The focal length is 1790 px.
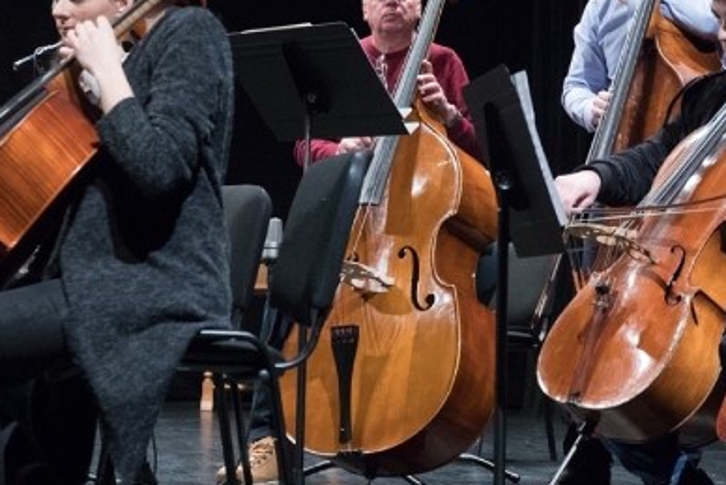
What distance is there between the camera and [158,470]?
549 centimetres

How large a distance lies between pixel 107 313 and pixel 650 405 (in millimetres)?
1154

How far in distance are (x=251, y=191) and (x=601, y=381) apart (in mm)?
1056

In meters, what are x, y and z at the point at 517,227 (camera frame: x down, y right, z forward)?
(-0.03, 0.29, 3.39)

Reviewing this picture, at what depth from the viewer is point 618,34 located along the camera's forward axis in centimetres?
512

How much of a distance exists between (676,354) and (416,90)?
4.28ft

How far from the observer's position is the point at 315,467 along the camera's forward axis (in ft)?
16.9

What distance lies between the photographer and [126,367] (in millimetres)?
2934

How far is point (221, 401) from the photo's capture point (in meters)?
3.98

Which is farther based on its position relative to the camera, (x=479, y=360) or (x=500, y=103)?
(x=479, y=360)

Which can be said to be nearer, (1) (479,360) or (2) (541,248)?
(2) (541,248)

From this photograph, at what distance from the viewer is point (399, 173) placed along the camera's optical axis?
446 centimetres

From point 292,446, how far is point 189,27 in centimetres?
154

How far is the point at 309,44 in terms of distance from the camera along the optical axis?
3929 millimetres

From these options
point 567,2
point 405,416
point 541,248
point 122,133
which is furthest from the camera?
point 567,2

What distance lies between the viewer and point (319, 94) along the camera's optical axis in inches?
159

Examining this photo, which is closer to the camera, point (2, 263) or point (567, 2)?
point (2, 263)

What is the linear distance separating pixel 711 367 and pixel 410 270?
99 cm

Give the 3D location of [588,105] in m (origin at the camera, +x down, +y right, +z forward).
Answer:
(-0.38, 0.63, 4.98)

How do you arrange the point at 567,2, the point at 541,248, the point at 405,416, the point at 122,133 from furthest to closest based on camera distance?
the point at 567,2
the point at 405,416
the point at 541,248
the point at 122,133

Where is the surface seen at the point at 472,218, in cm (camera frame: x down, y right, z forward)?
(-6, 27, 438)

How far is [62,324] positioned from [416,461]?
1.63m

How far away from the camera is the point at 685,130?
4.12 metres
